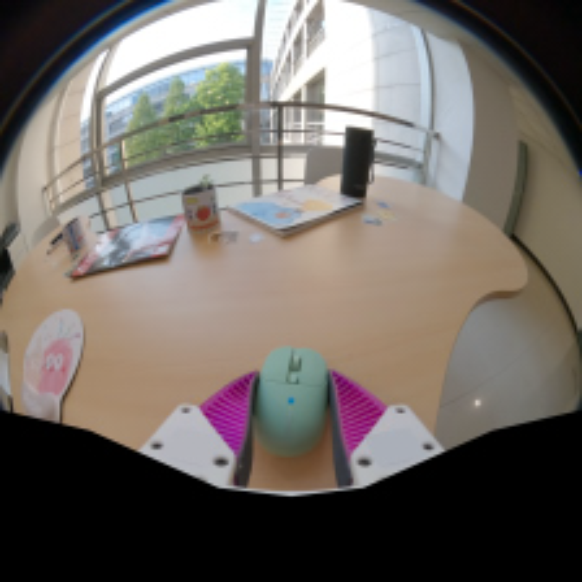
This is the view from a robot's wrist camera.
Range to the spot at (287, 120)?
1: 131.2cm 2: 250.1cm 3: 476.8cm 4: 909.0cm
1
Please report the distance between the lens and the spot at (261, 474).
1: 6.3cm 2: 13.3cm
2
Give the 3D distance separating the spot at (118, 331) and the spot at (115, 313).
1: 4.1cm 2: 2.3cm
1
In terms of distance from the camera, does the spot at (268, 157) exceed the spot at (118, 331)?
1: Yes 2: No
1
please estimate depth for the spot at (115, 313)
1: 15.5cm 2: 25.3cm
2
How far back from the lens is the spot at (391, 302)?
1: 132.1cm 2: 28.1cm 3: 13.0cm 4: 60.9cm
2
